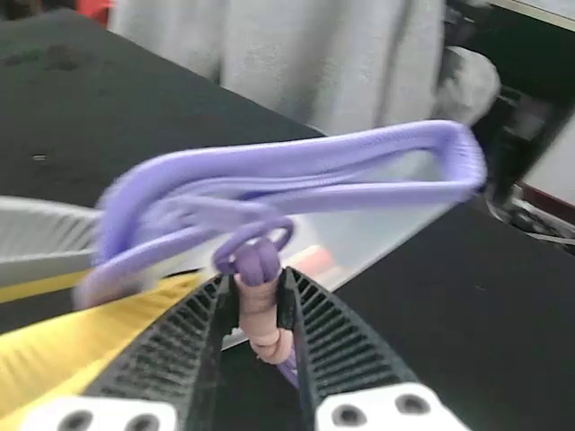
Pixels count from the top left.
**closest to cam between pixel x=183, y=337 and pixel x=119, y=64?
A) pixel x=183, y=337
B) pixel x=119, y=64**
A

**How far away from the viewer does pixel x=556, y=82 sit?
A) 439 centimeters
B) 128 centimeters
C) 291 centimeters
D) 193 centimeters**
B

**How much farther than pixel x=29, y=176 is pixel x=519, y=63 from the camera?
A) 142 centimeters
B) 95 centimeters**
B

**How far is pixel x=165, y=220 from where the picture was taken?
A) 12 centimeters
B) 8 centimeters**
A

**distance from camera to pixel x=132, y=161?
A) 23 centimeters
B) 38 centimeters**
B

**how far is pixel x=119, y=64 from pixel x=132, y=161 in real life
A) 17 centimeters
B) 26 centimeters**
A

